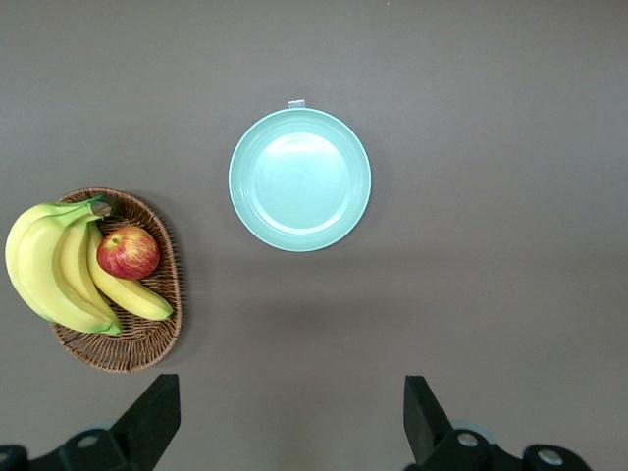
tool tip to the plate near (x=299, y=169), distance please
In inches, please. Number only.
16.1
How much more must the gripper move forward for its fingers to be level with the apple? In inches, please. Number only.
13.5
Could you work out how far sideways the hand must move to line up with the apple? In inches, please. Number only. Positive means right.
-9.5
